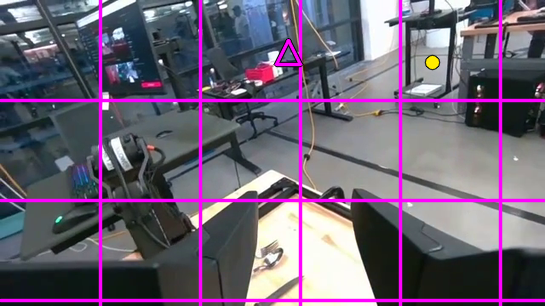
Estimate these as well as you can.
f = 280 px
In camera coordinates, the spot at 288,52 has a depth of four hundred forty centimetres.
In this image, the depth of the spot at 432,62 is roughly four hundred twenty-one centimetres.
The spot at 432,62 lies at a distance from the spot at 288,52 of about two hundred twenty-two centimetres.
